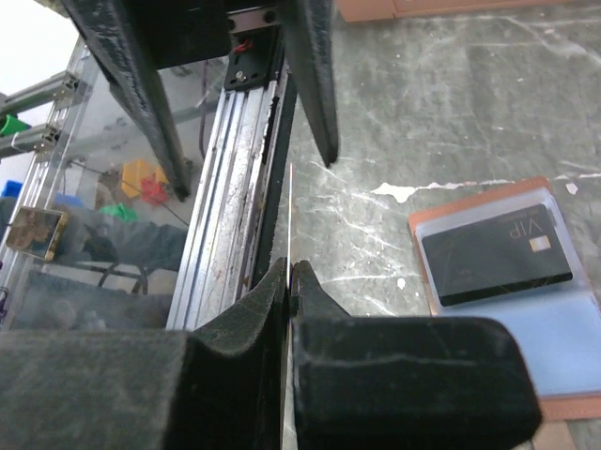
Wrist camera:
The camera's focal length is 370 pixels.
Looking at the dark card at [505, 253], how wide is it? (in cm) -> About 5.3 cm.
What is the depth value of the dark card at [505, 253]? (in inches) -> Looks like 10.1 in.
